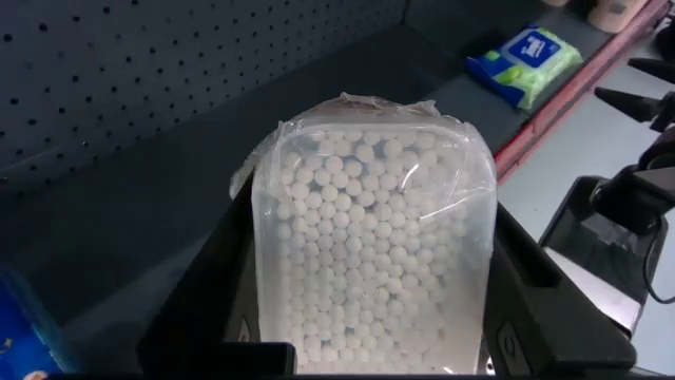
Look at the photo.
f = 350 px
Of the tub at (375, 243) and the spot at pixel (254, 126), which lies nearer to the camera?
the tub at (375, 243)

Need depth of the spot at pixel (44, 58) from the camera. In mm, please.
290 millimeters

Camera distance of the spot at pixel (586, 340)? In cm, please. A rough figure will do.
7 centimeters

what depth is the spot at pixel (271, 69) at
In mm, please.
479 millimeters

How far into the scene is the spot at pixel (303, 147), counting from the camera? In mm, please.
90 millimeters

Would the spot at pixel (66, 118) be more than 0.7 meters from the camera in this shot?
no

